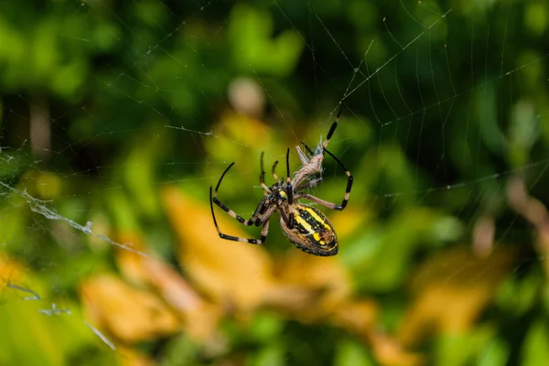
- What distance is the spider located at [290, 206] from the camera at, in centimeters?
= 20.0
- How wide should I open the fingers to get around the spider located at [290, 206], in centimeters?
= 3.1
